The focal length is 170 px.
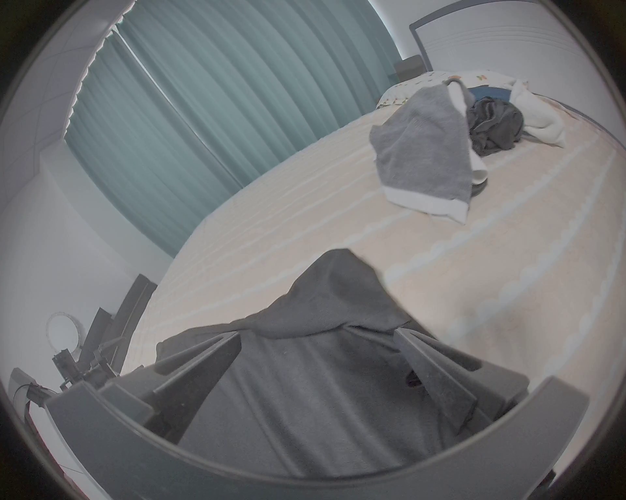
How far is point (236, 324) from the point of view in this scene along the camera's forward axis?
0.228m

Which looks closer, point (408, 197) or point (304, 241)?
point (408, 197)

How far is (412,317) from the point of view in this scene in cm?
12.9

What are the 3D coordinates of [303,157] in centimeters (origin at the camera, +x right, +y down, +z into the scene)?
(-4.1, -43.9, 74.2)

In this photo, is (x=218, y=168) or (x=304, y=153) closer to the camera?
(x=304, y=153)

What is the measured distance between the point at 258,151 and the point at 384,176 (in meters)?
1.332

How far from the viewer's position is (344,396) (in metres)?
0.110

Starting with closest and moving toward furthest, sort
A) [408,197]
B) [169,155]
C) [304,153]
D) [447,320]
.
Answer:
[447,320] → [408,197] → [304,153] → [169,155]

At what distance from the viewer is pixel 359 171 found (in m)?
0.349

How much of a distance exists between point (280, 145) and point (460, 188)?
1.388 m

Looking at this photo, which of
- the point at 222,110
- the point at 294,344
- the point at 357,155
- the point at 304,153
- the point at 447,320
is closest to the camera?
the point at 447,320

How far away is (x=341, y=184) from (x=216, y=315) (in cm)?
37.0

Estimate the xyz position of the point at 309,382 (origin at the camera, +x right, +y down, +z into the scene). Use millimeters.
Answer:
(-2, 122, 131)

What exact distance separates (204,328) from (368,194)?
38.5 centimetres

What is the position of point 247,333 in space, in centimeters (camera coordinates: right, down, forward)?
(-8.8, 11.3, 20.6)

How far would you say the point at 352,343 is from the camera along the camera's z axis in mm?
137

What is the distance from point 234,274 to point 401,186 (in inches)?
13.77

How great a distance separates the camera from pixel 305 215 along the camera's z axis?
34.5 centimetres

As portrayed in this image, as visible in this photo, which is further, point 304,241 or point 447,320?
point 304,241

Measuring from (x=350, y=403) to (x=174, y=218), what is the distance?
2.182 metres

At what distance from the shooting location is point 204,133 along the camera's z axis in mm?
1064

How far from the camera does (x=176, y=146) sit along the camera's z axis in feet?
3.497

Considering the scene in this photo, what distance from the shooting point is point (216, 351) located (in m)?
0.067
